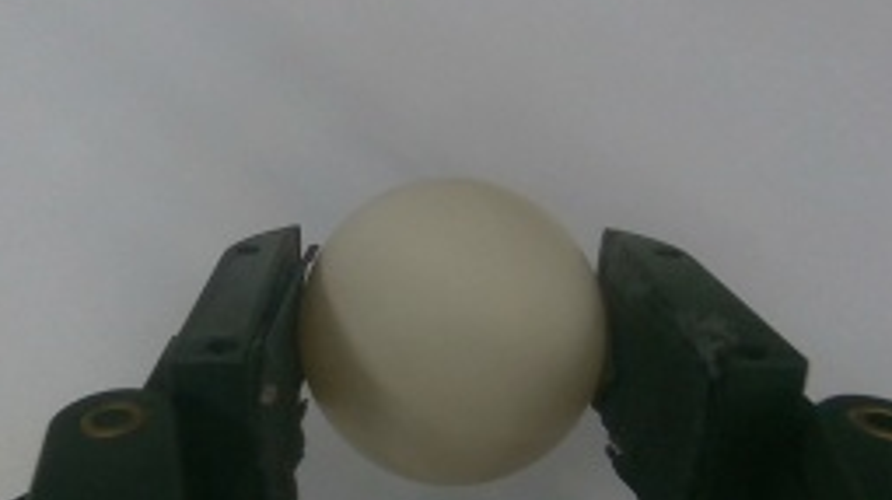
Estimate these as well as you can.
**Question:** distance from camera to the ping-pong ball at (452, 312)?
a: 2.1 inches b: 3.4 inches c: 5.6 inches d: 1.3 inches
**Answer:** b

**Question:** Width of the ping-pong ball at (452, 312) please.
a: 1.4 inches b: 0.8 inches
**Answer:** a

